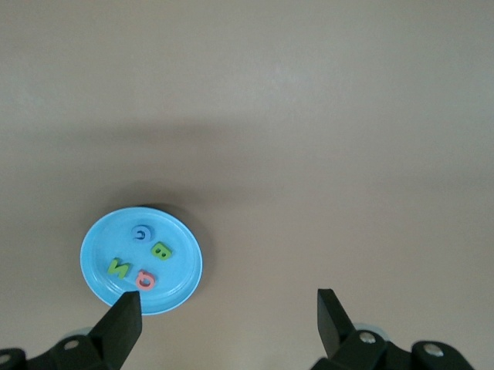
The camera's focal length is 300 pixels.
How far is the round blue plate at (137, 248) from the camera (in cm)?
49.1
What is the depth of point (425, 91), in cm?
46.7
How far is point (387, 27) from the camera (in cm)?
44.2
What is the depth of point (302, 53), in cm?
44.6
